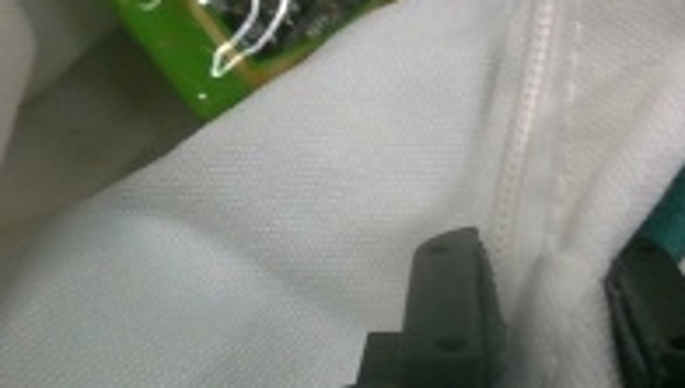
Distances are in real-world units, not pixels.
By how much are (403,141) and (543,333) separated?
3.3cm

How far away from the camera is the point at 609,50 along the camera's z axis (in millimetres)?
89

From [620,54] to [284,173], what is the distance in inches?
1.80

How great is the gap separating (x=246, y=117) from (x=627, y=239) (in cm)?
5.2

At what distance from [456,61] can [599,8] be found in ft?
0.073

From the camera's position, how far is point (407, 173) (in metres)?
0.103

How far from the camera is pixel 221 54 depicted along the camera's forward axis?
4.45 inches

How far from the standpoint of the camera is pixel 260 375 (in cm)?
11.0

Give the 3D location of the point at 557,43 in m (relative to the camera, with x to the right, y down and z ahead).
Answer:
(0.026, -0.018, 0.090)

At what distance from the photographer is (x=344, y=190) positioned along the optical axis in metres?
0.103

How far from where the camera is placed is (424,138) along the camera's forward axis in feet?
0.339

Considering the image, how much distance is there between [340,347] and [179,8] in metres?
0.057

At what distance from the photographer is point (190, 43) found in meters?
0.116

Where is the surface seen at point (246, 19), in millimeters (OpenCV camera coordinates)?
(-15, -28, 127)

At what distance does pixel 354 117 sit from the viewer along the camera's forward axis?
0.103m

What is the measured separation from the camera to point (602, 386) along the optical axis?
3.09 inches

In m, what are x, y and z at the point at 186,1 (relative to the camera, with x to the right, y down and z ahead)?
(-0.023, -0.029, 0.124)
